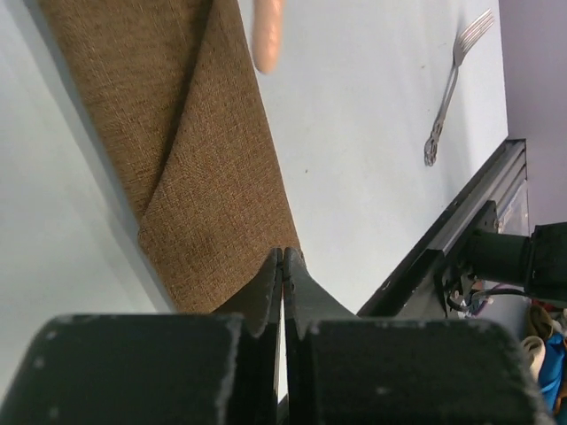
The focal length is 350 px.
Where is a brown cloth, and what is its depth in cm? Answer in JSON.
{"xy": [162, 71], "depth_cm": 15.2}
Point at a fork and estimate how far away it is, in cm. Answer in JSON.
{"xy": [481, 26], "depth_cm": 41.2}
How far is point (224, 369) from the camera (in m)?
0.032
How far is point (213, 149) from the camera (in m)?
0.162
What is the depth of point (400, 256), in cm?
34.1
